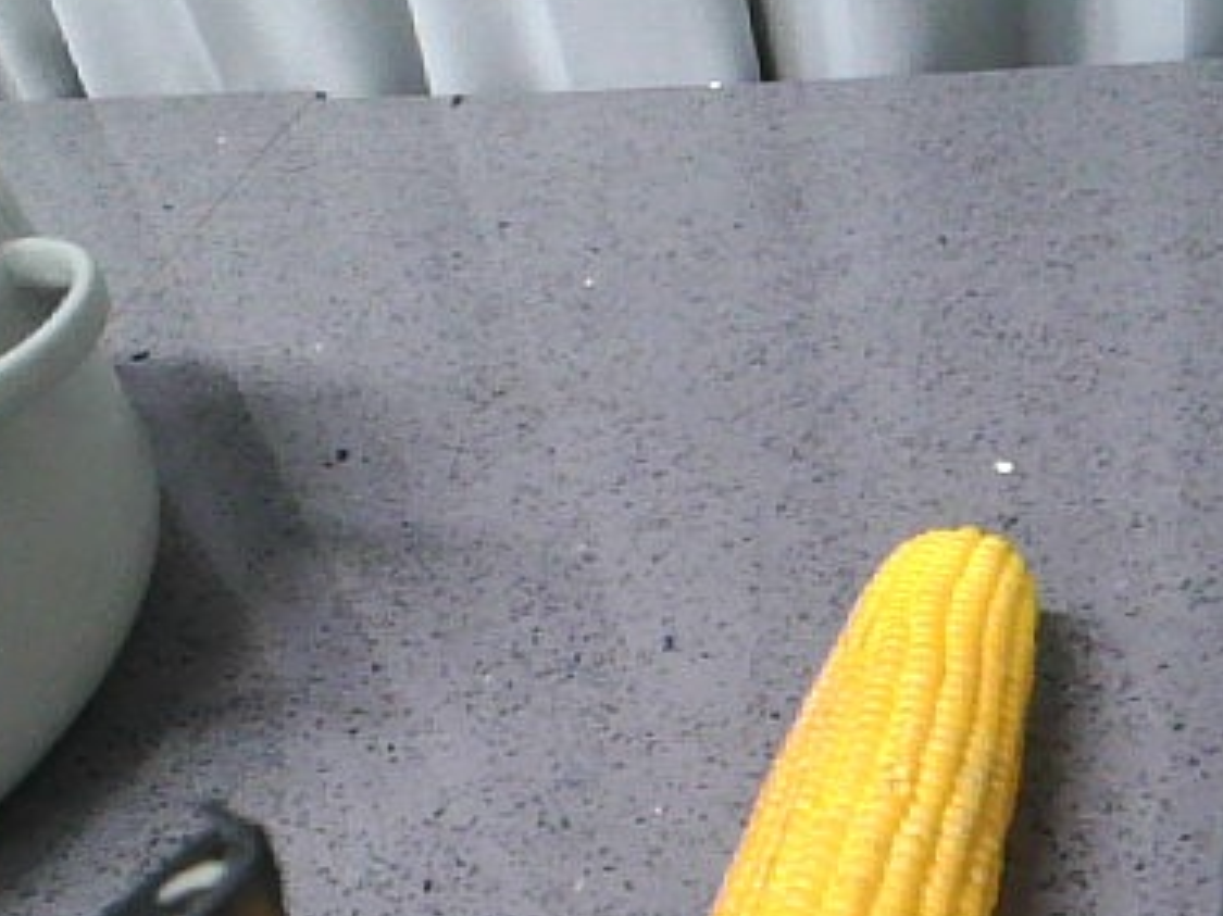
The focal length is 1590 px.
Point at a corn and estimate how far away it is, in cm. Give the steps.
Pixel: (872, 865)
Endpoints: (748, 825), (995, 908)
Span in the image = sqrt((995 - 748)**2 + (908 - 825)**2) = 261 px
Physical span ~ 4.9 cm
Distance = focal length * physical span / span in the image = 1590 * 4.9 / 261 = 29.9 cm
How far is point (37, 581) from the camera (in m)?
0.376
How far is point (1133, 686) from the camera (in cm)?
37.4
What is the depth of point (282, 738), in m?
0.405
